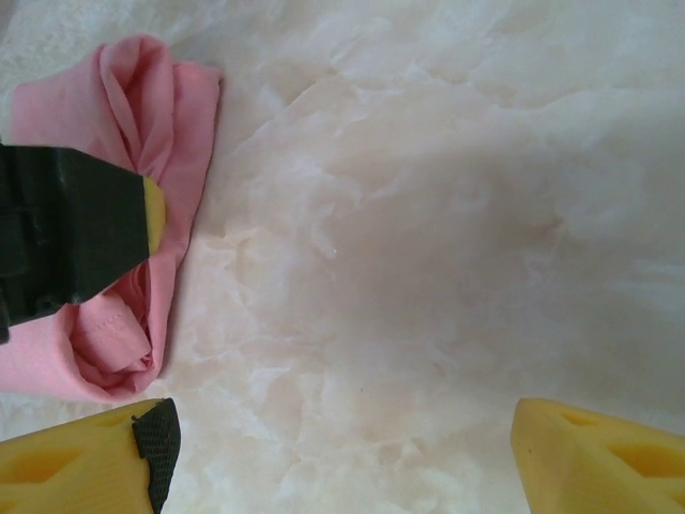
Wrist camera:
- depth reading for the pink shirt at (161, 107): 23cm
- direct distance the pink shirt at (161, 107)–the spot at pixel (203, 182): 5cm
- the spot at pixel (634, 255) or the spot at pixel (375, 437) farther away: the spot at pixel (375, 437)
